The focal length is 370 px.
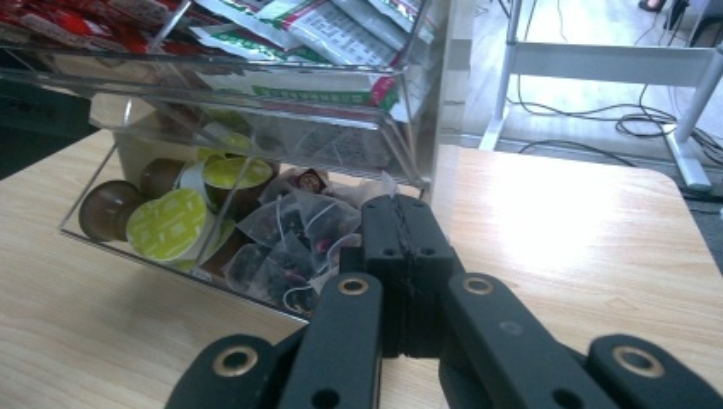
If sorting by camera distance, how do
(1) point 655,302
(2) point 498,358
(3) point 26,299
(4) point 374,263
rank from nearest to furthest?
(2) point 498,358
(4) point 374,263
(1) point 655,302
(3) point 26,299

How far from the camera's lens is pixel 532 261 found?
32.4 cm

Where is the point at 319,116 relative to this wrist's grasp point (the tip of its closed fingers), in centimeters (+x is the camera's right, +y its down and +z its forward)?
(-2.8, -4.7, 5.8)

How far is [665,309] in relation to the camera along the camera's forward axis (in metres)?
0.278

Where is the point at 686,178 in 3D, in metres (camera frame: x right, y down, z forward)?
(1.217, -0.097, 1.376)

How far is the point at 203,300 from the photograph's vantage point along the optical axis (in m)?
0.312

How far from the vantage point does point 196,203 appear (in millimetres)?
253

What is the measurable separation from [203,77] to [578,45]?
1730mm

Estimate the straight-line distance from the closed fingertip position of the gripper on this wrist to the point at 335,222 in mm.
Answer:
153

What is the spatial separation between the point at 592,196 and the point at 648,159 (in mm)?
1491

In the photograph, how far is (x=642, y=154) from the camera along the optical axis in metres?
1.557

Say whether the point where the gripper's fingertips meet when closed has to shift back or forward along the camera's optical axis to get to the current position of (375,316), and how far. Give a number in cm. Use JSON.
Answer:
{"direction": "back", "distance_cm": 4.9}

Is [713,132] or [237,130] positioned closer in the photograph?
[237,130]

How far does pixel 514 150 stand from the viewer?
5.425ft

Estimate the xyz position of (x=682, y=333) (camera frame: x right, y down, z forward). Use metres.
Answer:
(0.229, 0.092, 0.262)

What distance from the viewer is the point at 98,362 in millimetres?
272

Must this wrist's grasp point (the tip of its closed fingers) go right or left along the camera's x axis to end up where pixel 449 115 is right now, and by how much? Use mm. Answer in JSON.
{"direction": "right", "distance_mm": 40}

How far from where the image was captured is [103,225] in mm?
280

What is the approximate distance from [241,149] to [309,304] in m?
0.111

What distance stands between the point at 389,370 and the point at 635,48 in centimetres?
174.1

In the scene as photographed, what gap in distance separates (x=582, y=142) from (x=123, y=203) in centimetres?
183.7

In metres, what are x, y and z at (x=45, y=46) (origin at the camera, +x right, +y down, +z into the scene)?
(-0.174, -0.087, 0.203)

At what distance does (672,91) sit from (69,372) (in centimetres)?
255.5

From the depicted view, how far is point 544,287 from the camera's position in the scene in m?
0.301

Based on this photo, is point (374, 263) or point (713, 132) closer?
point (374, 263)

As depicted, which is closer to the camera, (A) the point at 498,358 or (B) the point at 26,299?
(A) the point at 498,358

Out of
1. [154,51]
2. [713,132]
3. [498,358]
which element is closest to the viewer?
[498,358]
